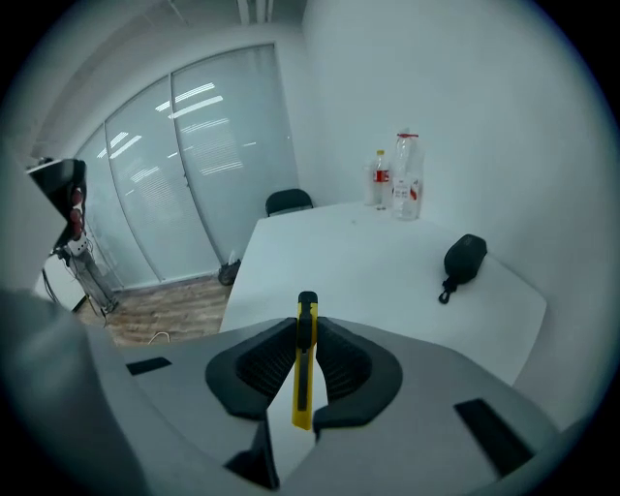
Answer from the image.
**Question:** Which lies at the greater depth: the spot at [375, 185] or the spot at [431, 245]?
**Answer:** spot at [375, 185]

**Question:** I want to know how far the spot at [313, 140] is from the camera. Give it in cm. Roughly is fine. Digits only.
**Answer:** 121

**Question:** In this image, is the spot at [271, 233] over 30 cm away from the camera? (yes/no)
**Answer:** yes

